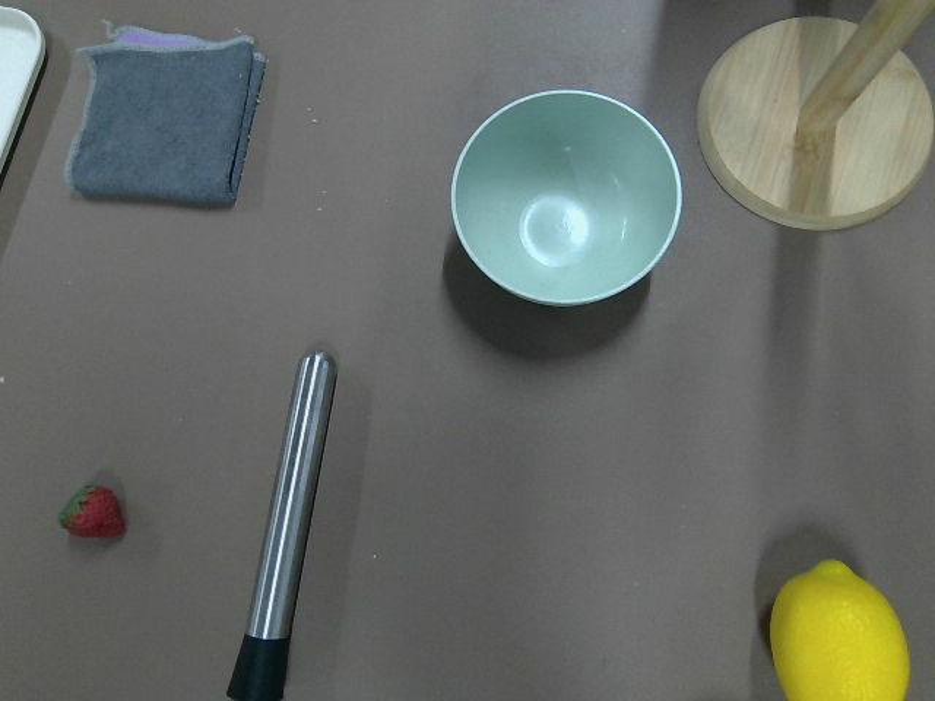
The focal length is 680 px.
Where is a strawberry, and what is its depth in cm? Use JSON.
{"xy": [92, 514], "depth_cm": 40.9}
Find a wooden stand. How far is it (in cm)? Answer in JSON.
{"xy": [815, 123], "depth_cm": 42.9}
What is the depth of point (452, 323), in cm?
44.2
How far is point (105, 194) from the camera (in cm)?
48.0
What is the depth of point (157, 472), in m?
0.437
